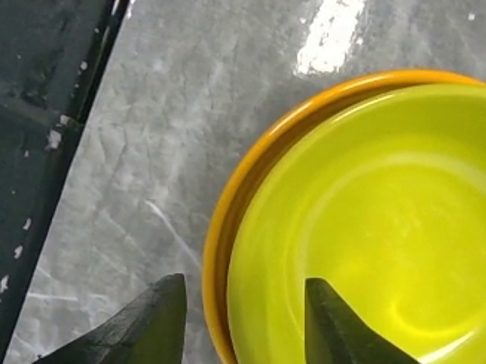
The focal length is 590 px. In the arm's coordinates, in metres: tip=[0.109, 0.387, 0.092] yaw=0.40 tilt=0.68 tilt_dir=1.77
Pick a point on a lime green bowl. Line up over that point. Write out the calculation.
Lime green bowl: pixel (445, 251)
Spot straight below the gripper: (236, 274)
Offset right in the picture ~ 0.073 m
Offset up in the picture ~ -0.004 m
Picture right, in the arm's axes = (cos(yaw), sin(yaw)) = (cos(0.40), sin(0.40)) = (0.921, 0.389)
Picture up, in the arm's axes = (-sin(yaw), cos(yaw)) = (-0.389, 0.921)
Move = offset right * picture right + offset up * picture up = 0.073 * (0.921, 0.389) + (-0.004) * (-0.389, 0.921) = (0.069, 0.025) m
Goal = tip + move = (0.109, 0.387) + (0.069, 0.025) = (0.178, 0.412) m
Length of the move = sqrt(0.069**2 + 0.025**2) = 0.073 m
Lined up before moving (within 0.02 m)? 0.073 >= 0.02, so no
